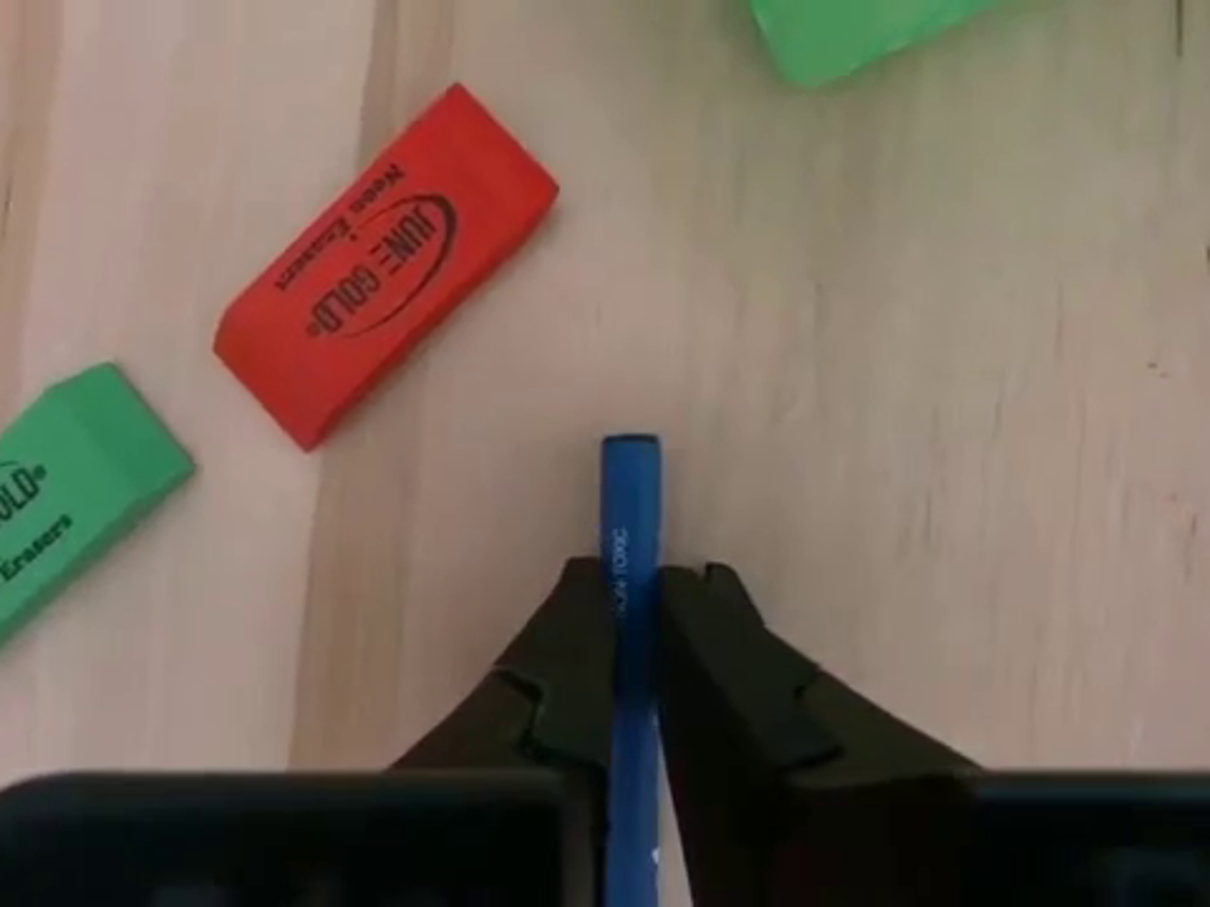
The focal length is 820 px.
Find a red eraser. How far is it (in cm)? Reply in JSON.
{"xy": [386, 260], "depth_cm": 9.3}
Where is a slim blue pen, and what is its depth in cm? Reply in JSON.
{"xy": [631, 540], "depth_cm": 9.2}
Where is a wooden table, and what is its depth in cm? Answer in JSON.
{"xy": [1022, 507], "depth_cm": 9.0}
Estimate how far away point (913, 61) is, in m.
0.089
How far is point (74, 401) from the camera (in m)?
0.095
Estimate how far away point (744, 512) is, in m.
0.092
